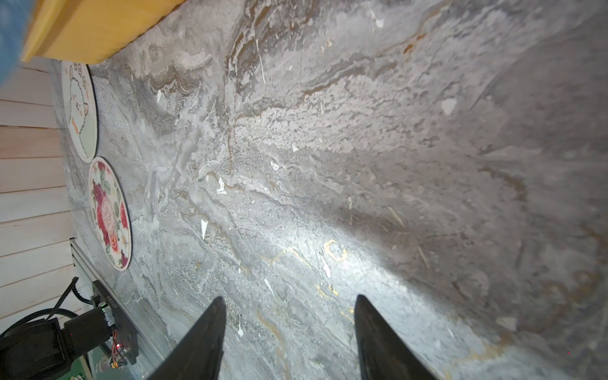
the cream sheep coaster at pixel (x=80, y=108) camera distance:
36.3 cm
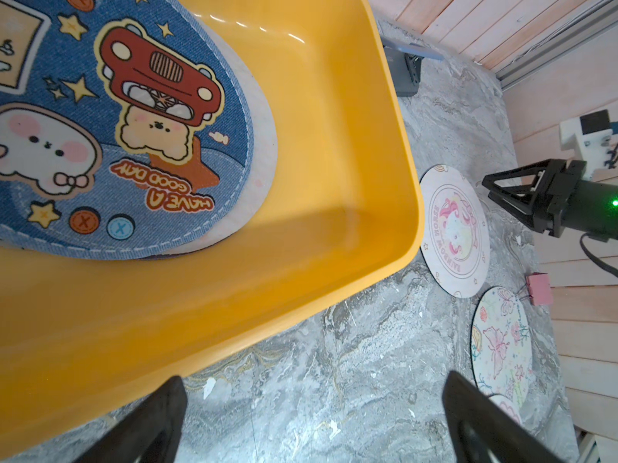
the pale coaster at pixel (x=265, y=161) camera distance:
22.1 cm
